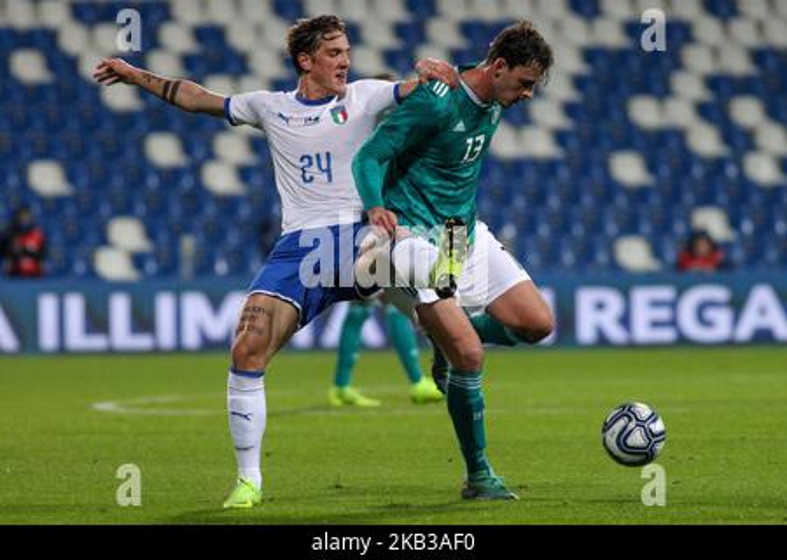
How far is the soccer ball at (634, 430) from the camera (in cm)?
1564.1
